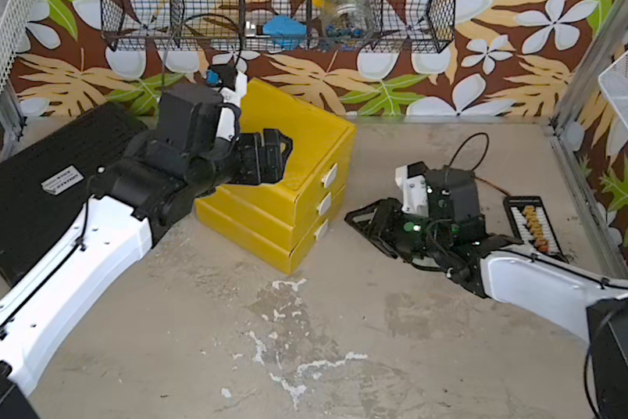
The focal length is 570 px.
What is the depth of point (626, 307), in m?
0.493
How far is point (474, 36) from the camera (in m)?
1.108
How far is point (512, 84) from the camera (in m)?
1.199
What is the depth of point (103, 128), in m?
1.128
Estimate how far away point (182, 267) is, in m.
1.010
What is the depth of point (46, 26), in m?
1.084
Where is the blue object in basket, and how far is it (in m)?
(287, 33), 0.957 m
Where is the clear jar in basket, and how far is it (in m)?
(348, 19), 0.995 m
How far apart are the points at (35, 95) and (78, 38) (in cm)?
19.7
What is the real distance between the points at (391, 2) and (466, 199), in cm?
44.7
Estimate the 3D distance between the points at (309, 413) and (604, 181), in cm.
75.6
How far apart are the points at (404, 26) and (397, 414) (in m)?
0.699
